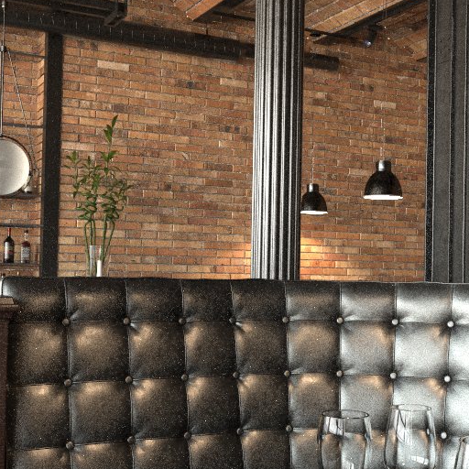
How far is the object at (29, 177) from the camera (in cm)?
685.2
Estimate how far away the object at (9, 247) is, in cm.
674.9
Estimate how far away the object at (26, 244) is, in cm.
681.2
